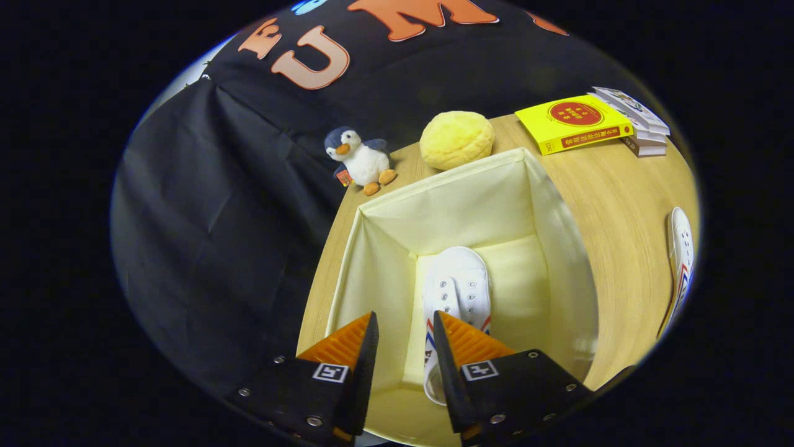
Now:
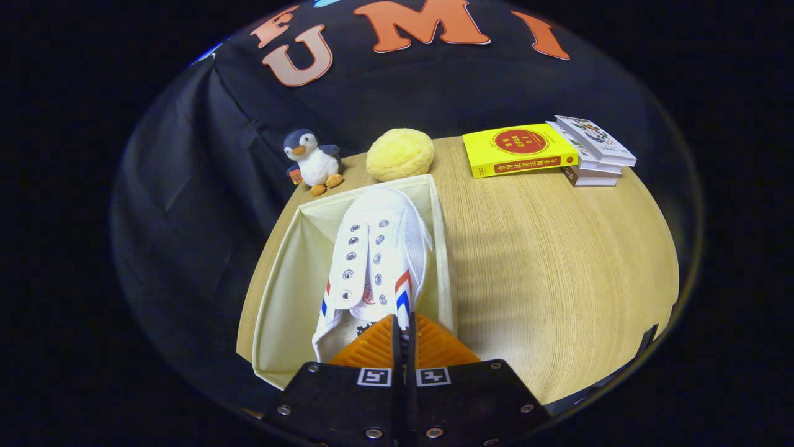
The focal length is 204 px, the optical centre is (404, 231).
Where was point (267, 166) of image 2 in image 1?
[310, 172]
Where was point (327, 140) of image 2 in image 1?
[370, 135]
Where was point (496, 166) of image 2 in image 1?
[563, 140]
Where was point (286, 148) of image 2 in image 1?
[328, 148]
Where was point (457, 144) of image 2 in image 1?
[511, 122]
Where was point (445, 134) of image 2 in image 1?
[493, 114]
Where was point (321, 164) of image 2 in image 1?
[369, 161]
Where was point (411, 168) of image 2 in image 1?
[474, 151]
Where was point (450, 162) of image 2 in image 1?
[511, 142]
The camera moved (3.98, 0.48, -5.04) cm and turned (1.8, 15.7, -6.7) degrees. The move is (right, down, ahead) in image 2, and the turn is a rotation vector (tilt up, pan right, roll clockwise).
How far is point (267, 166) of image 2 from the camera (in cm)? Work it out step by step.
Match in image 1: (310, 172)
Lens distortion: too large to triangulate
Estimated depth: about 73.9 cm
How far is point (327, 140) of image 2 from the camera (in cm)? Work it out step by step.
Match in image 1: (370, 135)
Lens distortion: too large to triangulate
Estimated depth: about 71.6 cm
